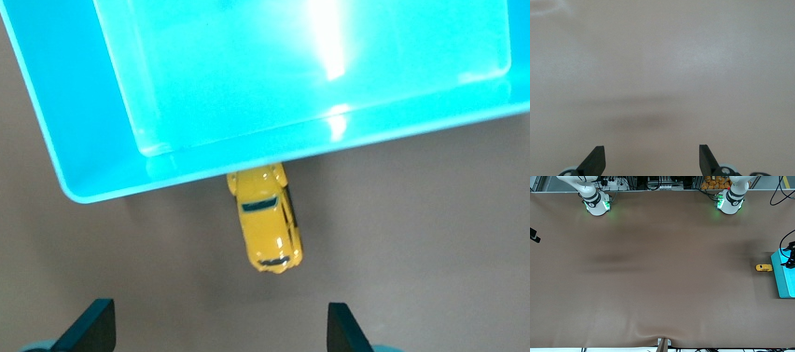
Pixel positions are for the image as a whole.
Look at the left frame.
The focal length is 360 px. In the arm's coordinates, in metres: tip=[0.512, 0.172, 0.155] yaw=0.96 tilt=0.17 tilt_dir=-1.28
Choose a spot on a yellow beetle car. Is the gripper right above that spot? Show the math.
Yellow beetle car: at (265, 220)
Spot straight below the gripper: (248, 227)
Error right in the picture ≈ 0.014 m
Error up in the picture ≈ 0.006 m
Picture right, in the arm's axes = (cos(yaw), sin(yaw)) = (cos(0.96), sin(0.96)) = (0.574, 0.819)
Picture up, in the arm's axes = (-sin(yaw), cos(yaw)) = (-0.819, 0.574)
Move = error right × picture right + error up × picture up = 0.014 × (0.574, 0.819) + 0.006 × (-0.819, 0.574) = (0.003, 0.015) m
Goal = tip + move = (0.512, 0.172) + (0.003, 0.015) = (0.515, 0.187) m
Length of the move = √(0.003² + 0.015²) = 0.015 m
Lined up (within 0.02 m)? 0.015 < 0.02, so yes
